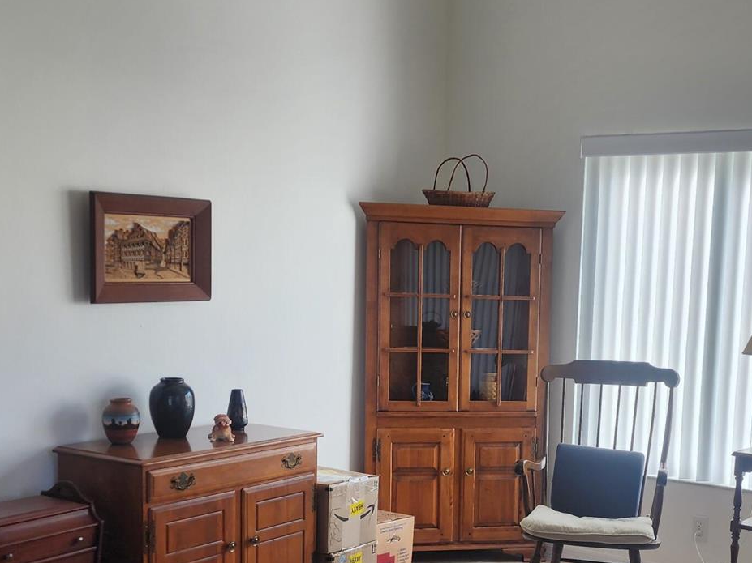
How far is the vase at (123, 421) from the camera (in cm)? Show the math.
Edges: (120, 396), (120, 445)
Actual span ≈ 17.0 cm
Span in the image = 445 − 396 = 49 px
Focal length ≈ 1100 px
Depth = focal length × actual span ÷ span in the image = 1100 × 17.0 ÷ 49 = 381.6 cm
